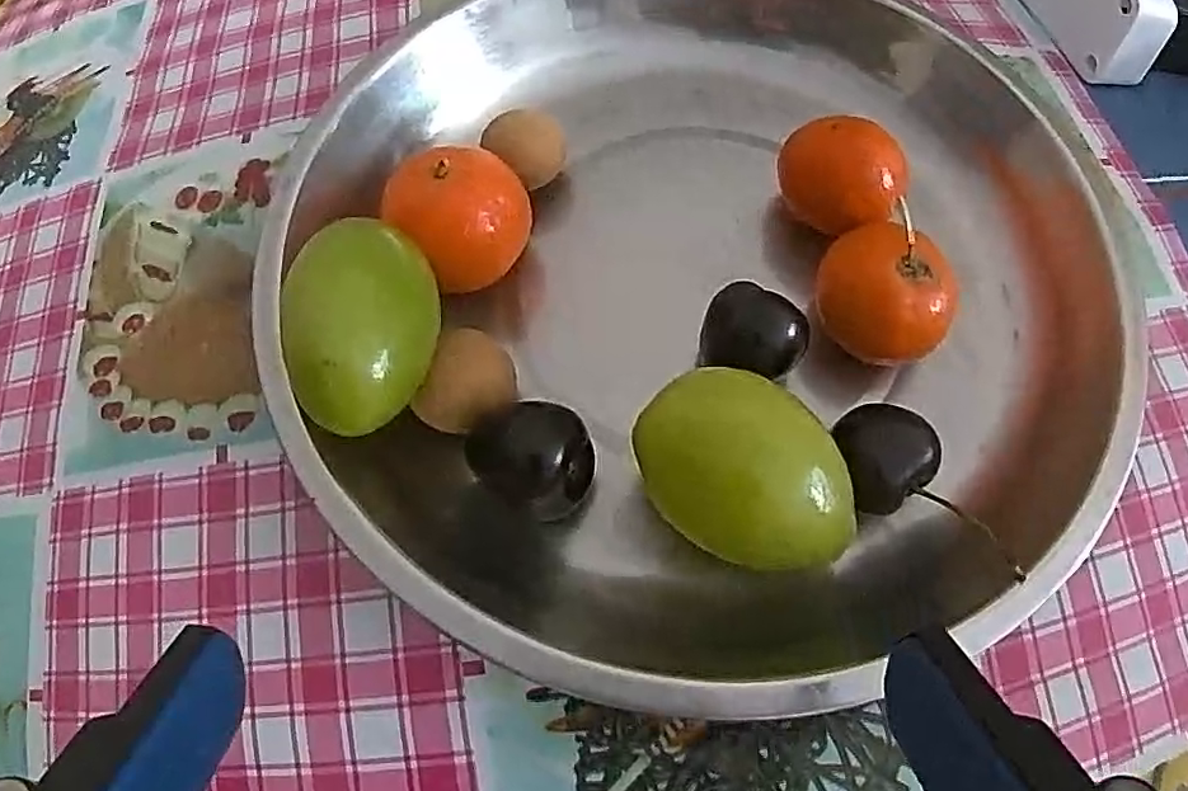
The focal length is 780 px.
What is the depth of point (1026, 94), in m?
0.19
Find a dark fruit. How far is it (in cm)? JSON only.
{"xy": [756, 334], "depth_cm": 18.0}
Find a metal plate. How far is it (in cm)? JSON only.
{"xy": [672, 65], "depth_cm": 24.3}
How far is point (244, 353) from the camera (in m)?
0.21
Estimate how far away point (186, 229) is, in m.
0.23
